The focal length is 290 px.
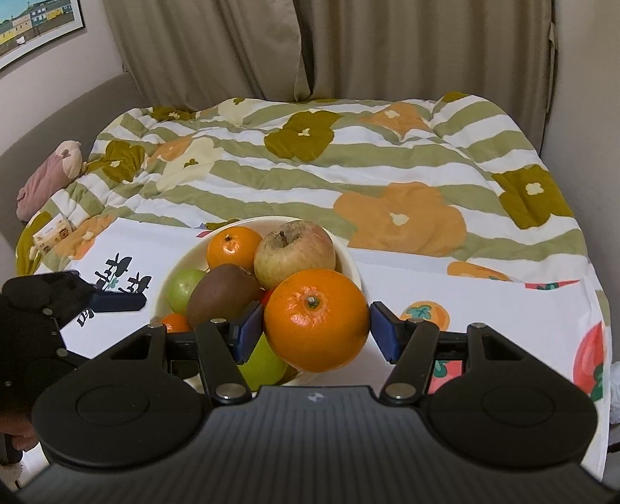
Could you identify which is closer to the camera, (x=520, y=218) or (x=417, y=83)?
(x=520, y=218)

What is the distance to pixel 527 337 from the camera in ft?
0.65

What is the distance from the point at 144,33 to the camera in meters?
1.06

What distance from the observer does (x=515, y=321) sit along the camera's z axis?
0.21 metres

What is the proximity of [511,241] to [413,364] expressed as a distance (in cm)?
55.1

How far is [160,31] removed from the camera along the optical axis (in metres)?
1.05

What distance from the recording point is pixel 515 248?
1.521 feet

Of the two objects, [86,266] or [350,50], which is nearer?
[86,266]

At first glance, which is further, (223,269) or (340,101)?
(340,101)

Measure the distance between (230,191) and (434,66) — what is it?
0.93 m

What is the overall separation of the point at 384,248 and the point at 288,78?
86.0cm

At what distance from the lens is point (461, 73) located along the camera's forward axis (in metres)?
0.92

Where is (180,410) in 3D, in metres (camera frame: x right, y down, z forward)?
(-0.027, 0.035, 0.047)

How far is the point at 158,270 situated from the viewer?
0.33 meters

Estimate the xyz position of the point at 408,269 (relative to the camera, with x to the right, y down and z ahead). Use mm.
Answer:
(97, 32, 285)

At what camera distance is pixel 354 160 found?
72.1 centimetres

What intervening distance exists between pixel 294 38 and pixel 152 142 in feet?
2.40
